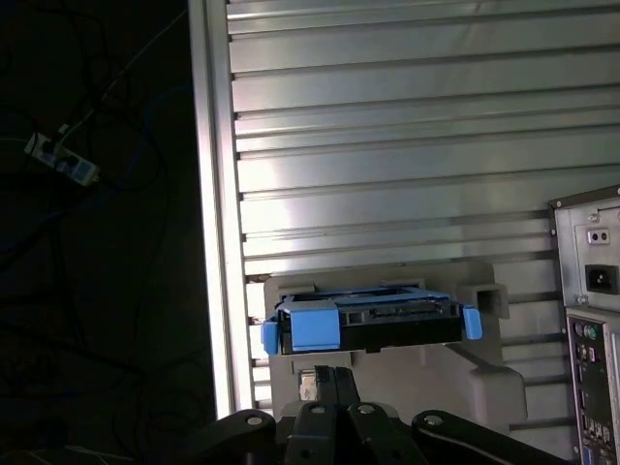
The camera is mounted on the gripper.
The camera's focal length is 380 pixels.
Prompt: Give the pixel coordinates of a ribbed metal table.
Response: [407, 145]

Prompt: Locate the pale grey holder and estimate the distance from the camera (cm).
Response: [483, 387], 21.9 centimetres

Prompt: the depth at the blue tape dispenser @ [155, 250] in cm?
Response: I don't see a blue tape dispenser.

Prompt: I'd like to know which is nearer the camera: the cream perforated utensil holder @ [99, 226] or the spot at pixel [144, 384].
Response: I can't spot any cream perforated utensil holder.

